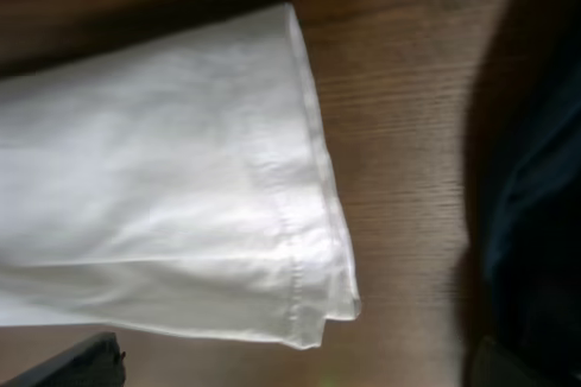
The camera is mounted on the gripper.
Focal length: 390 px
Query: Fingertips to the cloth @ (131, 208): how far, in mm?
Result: 119 millimeters.
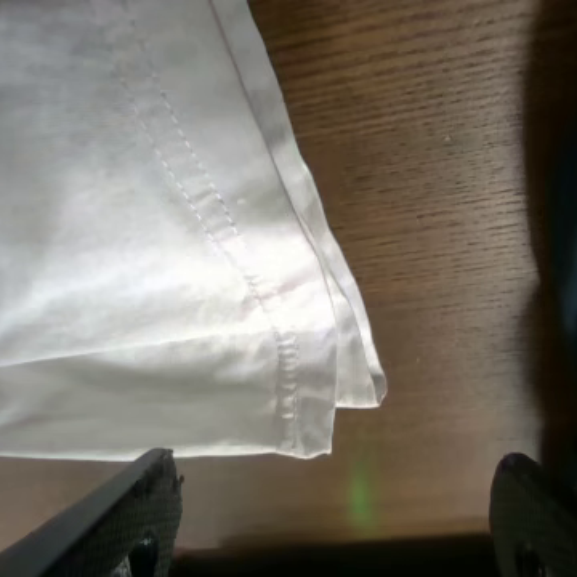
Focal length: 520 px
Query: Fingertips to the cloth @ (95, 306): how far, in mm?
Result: 96 millimeters.
